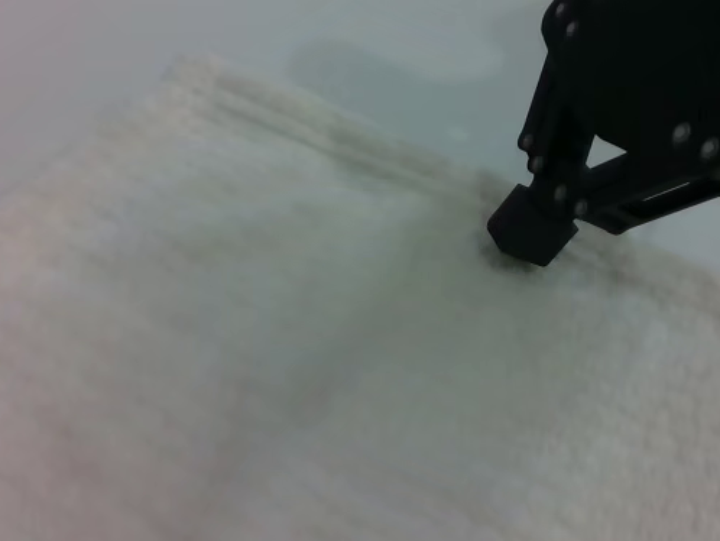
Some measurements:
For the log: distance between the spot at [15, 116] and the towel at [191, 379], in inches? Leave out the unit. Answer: 5.3
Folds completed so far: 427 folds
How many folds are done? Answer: 427 folds
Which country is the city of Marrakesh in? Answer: Marrakesh is in Morocco.
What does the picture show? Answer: A black robotic gripper touches the edge of a pale, towel-like cloth lying on a smooth, light surface.
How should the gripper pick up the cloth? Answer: Pinch it gently near the hemmed edge and lift slowly so it doesn't slip or snag.
